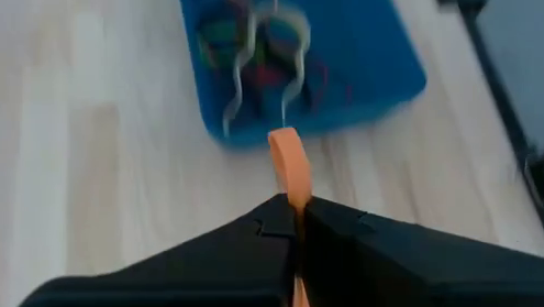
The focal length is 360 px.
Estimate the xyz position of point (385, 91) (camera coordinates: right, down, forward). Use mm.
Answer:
(109, -60, 349)

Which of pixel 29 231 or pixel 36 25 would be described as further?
pixel 36 25

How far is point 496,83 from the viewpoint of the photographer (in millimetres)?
374

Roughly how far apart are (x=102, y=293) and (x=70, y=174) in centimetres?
32.5

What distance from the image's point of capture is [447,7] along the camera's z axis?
0.402 metres

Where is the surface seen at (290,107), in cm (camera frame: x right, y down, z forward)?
(1.8, -4.5, 34.7)

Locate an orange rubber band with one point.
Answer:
(286, 166)

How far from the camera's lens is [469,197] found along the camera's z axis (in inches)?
13.13

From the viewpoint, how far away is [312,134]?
12.81 inches

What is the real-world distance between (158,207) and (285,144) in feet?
0.766

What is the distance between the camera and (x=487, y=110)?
0.363 meters

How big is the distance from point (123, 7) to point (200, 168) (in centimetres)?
20.4

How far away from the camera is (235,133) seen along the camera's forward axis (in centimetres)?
27.2

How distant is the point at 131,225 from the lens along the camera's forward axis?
0.303 m

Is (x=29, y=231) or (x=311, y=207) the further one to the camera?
(x=29, y=231)

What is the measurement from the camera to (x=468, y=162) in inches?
13.56

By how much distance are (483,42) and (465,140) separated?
0.396 feet

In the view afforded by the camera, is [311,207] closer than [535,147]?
Yes
